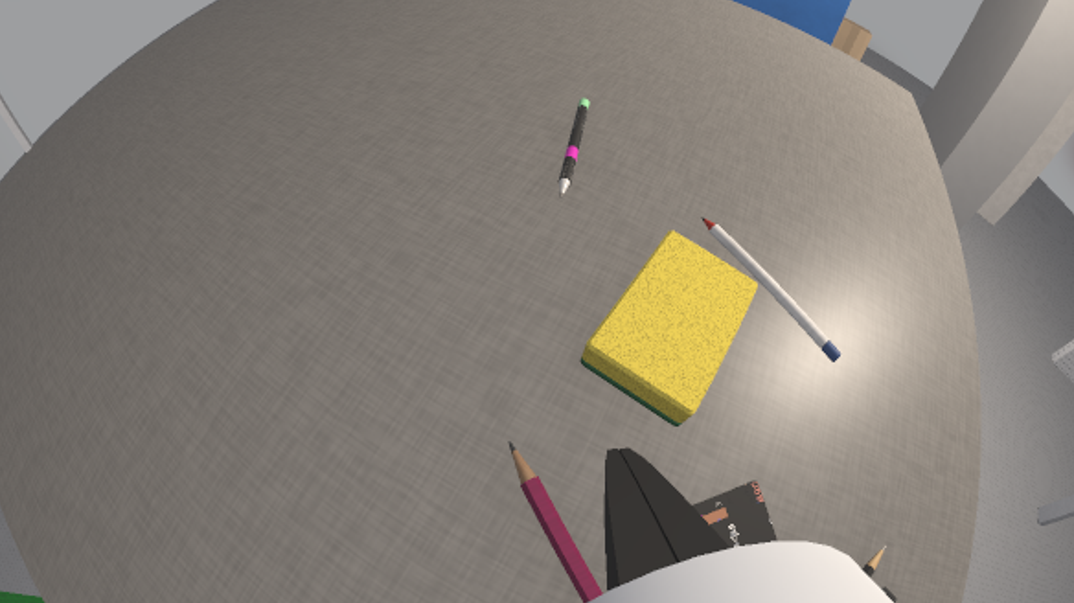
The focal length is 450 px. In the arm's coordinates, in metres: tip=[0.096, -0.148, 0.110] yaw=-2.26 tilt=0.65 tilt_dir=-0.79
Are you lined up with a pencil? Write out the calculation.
Pencil: pixel (556, 530)
Going straight down, the gripper lands at: (589, 484)
Offset right in the picture ≈ -0.019 m
Offset up in the picture ≈ -0.025 m
Picture right, in the arm's axes = (cos(yaw), sin(yaw)) = (cos(-2.26), sin(-2.26)) = (-0.636, -0.772)
Picture up, in the arm's axes = (-sin(yaw), cos(yaw)) = (0.772, -0.636)
Move = offset right × picture right + offset up × picture up = -0.019 × (-0.636, -0.772) + (-0.025) × (0.772, -0.636) = (-0.007, 0.031) m
Goal = tip + move = (0.096, -0.148) + (-0.007, 0.031) = (0.089, -0.117) m
Distance to move = √((-0.007)² + 0.031²) = 0.032 m
Lined up (within 0.02 m)? 0.032 ≥ 0.02, so no
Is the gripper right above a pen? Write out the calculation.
Pen: pixel (775, 291)
Going straight down, the gripper lands at: (589, 484)
Offset right in the picture ≈ 0.145 m
Offset up in the picture ≈ 0.121 m
Picture right, in the arm's axes = (cos(yaw), sin(yaw)) = (cos(-2.26), sin(-2.26)) = (-0.636, -0.772)
Picture up, in the arm's axes = (-sin(yaw), cos(yaw)) = (0.772, -0.636)
Move = offset right × picture right + offset up × picture up = 0.145 × (-0.636, -0.772) + 0.121 × (0.772, -0.636) = (0.001, -0.189) m
Goal = tip + move = (0.096, -0.148) + (0.001, -0.189) = (0.097, -0.337) m
Distance to move = √(0.001² + (-0.189)²) = 0.189 m
Lined up (within 0.02 m)? 0.189 ≥ 0.02, so no
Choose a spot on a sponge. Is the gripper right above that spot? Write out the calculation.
Sponge: pixel (672, 328)
Going straight down, the gripper lands at: (589, 484)
Offset right in the picture ≈ 0.050 m
Offset up in the picture ≈ 0.081 m
Picture right, in the arm's axes = (cos(yaw), sin(yaw)) = (cos(-2.26), sin(-2.26)) = (-0.636, -0.772)
Picture up, in the arm's axes = (-sin(yaw), cos(yaw)) = (0.772, -0.636)
Move = offset right × picture right + offset up × picture up = 0.050 × (-0.636, -0.772) + 0.081 × (0.772, -0.636) = (0.031, -0.090) m
Goal = tip + move = (0.096, -0.148) + (0.031, -0.090) = (0.127, -0.238) m
Distance to move = √(0.031² + (-0.090)²) = 0.095 m
Lined up (within 0.02 m)? 0.095 ≥ 0.02, so no
